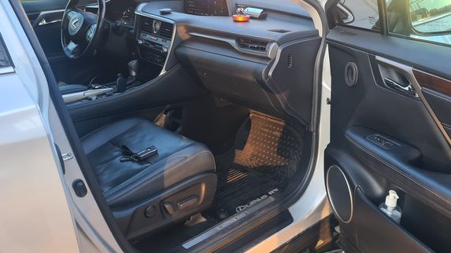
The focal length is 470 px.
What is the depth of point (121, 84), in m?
1.960
